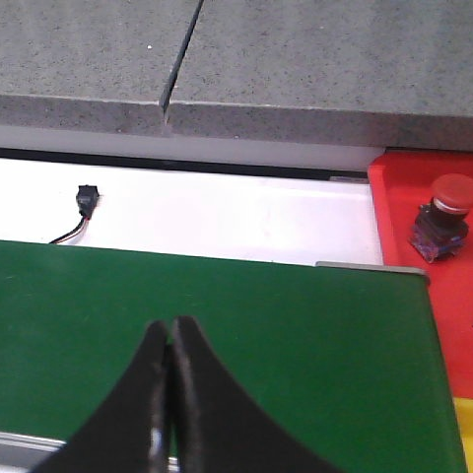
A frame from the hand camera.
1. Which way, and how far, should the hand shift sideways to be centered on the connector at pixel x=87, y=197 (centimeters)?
8.9cm to the left.
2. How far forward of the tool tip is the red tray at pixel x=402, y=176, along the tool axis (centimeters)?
38.2cm.
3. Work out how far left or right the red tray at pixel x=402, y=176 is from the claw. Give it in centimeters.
23.1cm to the right.
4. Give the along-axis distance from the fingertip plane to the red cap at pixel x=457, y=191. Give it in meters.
0.277m.
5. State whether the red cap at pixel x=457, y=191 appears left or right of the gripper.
Right.
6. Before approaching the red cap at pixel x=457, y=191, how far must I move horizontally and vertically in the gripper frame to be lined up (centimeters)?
22.6cm to the right / 4.0cm down.
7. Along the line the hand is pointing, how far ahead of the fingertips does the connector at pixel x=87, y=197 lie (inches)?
15.1in.
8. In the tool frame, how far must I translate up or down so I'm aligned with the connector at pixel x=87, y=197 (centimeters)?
7.9cm down.
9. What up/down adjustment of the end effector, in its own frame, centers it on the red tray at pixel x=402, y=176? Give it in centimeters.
5.6cm down.
